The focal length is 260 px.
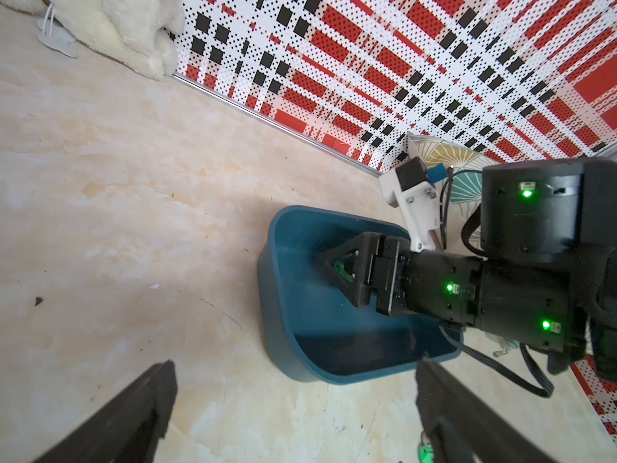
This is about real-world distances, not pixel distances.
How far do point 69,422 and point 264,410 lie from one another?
0.442 ft

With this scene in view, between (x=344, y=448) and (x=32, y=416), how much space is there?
0.773ft

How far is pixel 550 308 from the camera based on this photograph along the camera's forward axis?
0.175 metres

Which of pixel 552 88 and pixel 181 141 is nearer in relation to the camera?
pixel 181 141

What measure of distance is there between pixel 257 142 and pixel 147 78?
0.570ft

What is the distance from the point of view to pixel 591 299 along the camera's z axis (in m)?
0.163

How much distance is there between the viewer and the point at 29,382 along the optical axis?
0.156 meters

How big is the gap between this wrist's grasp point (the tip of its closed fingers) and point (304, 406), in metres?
0.179

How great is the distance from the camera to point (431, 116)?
56.6 centimetres

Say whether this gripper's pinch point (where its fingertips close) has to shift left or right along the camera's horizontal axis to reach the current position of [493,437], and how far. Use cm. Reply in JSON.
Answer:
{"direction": "right", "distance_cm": 4.8}

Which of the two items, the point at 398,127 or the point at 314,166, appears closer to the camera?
the point at 314,166

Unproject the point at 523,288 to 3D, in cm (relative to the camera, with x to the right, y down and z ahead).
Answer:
(14.4, 3.6, 18.5)

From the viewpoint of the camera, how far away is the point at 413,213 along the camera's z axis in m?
0.255

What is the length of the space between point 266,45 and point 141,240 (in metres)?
0.372

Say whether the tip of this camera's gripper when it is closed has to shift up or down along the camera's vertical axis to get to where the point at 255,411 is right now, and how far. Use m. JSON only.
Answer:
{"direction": "down", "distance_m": 0.092}

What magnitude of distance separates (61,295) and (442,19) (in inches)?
23.45

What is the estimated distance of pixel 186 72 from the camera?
445 millimetres

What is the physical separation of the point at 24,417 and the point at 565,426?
692 millimetres

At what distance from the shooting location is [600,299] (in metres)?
0.162

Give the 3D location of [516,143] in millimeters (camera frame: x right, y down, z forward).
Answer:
(477, -191, 627)

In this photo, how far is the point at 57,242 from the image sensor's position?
0.201m

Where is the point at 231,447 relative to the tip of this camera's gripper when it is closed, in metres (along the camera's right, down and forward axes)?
(-0.053, 0.105, 0.101)

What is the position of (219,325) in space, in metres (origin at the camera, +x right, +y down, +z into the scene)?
(-0.084, 0.082, 0.238)

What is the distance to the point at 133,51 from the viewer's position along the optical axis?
1.059 feet

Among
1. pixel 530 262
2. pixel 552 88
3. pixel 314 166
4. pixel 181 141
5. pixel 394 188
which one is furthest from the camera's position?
pixel 552 88

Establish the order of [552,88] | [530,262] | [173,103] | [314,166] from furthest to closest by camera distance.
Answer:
1. [552,88]
2. [314,166]
3. [173,103]
4. [530,262]

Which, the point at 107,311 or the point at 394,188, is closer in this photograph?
the point at 107,311
